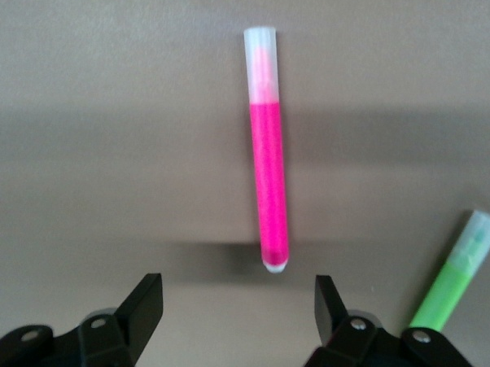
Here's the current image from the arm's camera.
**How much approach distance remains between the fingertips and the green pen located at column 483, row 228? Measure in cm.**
1.3cm.

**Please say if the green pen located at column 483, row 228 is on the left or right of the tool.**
Right.

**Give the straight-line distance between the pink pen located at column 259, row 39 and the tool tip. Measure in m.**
0.125m.

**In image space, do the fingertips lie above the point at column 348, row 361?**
Yes.

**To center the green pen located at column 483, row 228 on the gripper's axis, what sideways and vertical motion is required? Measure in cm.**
13.5cm right and 2.7cm up.

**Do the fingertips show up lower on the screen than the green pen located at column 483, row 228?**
Yes.

